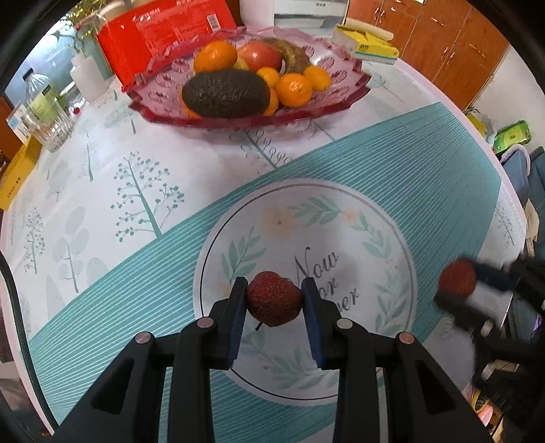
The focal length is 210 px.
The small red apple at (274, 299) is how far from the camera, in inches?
4.0 in.
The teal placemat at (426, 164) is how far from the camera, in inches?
8.5 in.
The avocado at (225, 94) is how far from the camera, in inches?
5.2 in.
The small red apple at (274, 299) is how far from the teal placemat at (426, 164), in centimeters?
26.6 cm.
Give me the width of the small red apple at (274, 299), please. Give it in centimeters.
3.1 cm.
